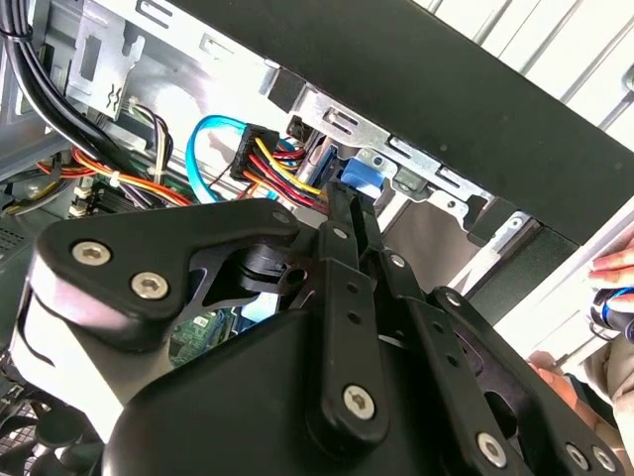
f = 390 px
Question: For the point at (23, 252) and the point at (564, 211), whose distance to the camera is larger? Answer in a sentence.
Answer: Depth comparison of the point at (23, 252) and the point at (564, 211): the farther is the point at (23, 252).

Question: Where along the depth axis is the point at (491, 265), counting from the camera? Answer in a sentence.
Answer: The point at (491, 265) appears at a camera distance of 16.1 centimeters.

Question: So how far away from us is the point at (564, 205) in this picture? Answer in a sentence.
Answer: The distance between the camera and the point at (564, 205) comes out to 14.0 centimeters.

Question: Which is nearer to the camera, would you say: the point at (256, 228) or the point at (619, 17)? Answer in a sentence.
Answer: When the point at (256, 228) and the point at (619, 17) are compared by distance to the camera, the closer is the point at (256, 228).

